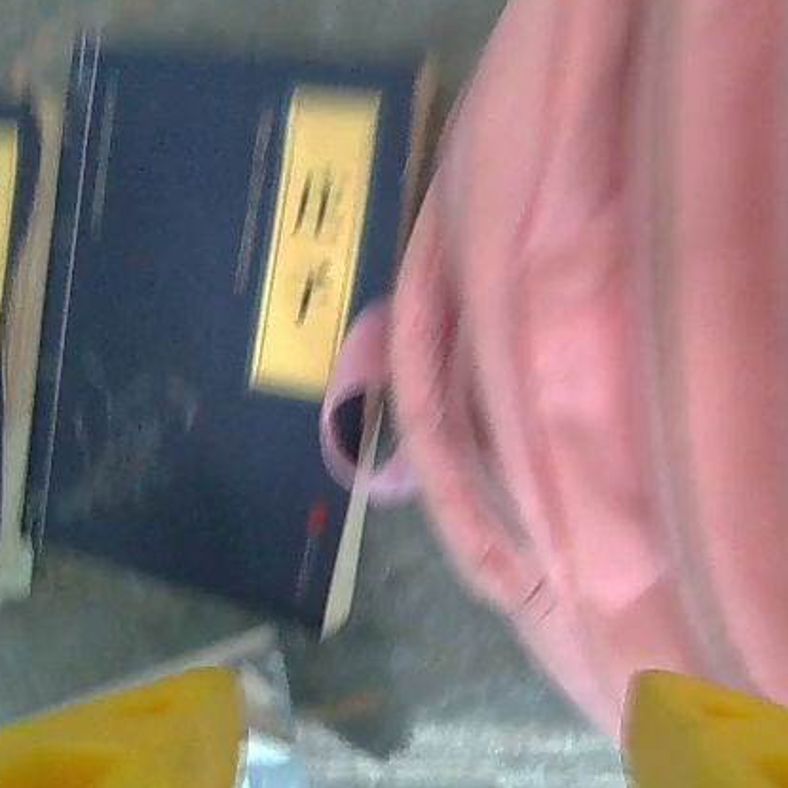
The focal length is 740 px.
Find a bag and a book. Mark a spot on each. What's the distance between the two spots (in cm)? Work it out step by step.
Bag: pixel (699, 344), depth ≈ 15.6 cm
Book: pixel (234, 194), depth ≈ 24.8 cm
Difference across the image ≈ 13.7 cm
Depth difference = 24.8 - 15.6 = 9.2 cm
Distance = √(difference across the image² + depth difference²) = √(13.7² + 9.2²) = 16.5 cm
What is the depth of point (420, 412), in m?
0.191
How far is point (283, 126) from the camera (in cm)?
24.4
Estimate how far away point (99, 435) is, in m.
0.265
